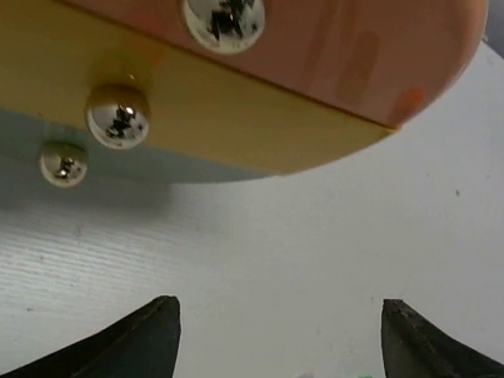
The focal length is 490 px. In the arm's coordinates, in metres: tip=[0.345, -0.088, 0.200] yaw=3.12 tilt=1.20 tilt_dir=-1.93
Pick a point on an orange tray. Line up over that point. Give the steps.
Orange tray: at (319, 25)
Where the gripper would land: (82, 326)
Error right in the image ≈ -0.006 m, after correcting for the viewing angle (in raw pixels, the point is right of the landing spot)
Error up in the image ≈ 0.080 m
Image right, in the arm's axes = (cos(yaw), sin(yaw)) = (cos(3.12), sin(3.12)) = (-1.000, 0.022)
Image up, in the arm's axes = (-sin(yaw), cos(yaw)) = (-0.022, -1.000)
Move = error right * image right + error up * image up = -0.006 * (-1.000, 0.022) + 0.080 * (-0.022, -1.000) = (0.004, -0.080) m
New position = tip + move = (0.345, -0.088) + (0.004, -0.080) = (0.349, -0.168) m
Length of the move = sqrt(0.004^2 + (-0.080)^2) = 0.080 m
Already lined up (within 0.02 m)? 0.080 >= 0.02, so no
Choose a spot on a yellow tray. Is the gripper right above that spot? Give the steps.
Yellow tray: at (30, 60)
Where the gripper would land: (82, 326)
Error right in the image ≈ -0.067 m
Error up in the image ≈ 0.077 m
Image right, in the arm's axes = (cos(yaw), sin(yaw)) = (cos(3.12), sin(3.12)) = (-1.000, 0.022)
Image up, in the arm's axes = (-sin(yaw), cos(yaw)) = (-0.022, -1.000)
Move = error right * image right + error up * image up = -0.067 * (-1.000, 0.022) + 0.077 * (-0.022, -1.000) = (0.065, -0.078) m
New position = tip + move = (0.345, -0.088) + (0.065, -0.078) = (0.410, -0.166) m
Length of the move = sqrt(0.065^2 + (-0.078)^2) = 0.102 m
Lined up (within 0.02 m)? 0.102 >= 0.02, so no
